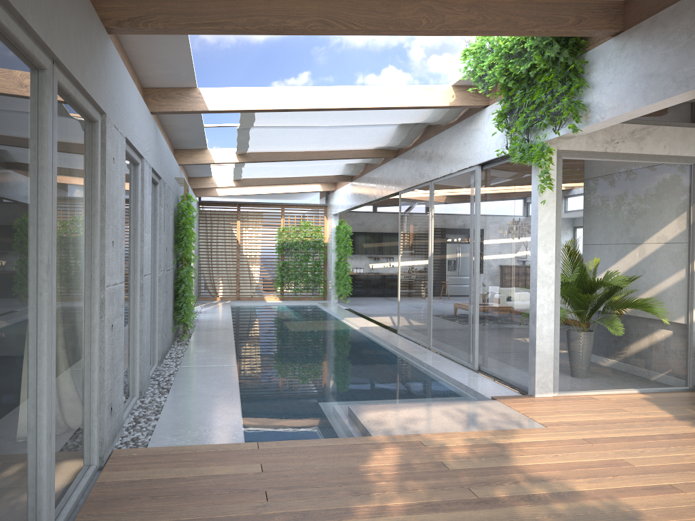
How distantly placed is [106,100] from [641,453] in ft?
15.6

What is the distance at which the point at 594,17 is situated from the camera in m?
5.03

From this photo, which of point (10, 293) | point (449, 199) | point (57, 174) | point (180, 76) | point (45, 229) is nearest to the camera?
point (10, 293)

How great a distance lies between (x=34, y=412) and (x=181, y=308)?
700cm

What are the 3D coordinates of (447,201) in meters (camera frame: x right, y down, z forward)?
(1.51, -0.88, 9.05)

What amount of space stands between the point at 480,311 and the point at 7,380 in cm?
637

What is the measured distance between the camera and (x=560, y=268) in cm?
653

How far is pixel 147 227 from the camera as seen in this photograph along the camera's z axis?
21.4 feet

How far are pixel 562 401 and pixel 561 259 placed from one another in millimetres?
1509

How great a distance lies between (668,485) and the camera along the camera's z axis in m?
3.99

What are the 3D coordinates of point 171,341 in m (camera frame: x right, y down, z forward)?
(-2.80, 1.29, 9.57)

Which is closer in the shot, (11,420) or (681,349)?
(11,420)

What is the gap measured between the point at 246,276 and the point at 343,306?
3.62 meters

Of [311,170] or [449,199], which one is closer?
[449,199]

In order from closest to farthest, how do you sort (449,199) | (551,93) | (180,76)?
(551,93) < (180,76) < (449,199)

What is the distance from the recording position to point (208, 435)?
498cm

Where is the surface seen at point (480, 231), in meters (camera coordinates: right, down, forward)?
(1.76, -0.38, 7.98)

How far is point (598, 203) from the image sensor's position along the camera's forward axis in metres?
6.61

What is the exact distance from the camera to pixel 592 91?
5.46 metres

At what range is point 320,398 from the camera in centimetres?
662

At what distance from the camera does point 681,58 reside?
4402 mm

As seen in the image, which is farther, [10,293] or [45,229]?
[45,229]

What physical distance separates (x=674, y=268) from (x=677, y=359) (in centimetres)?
103
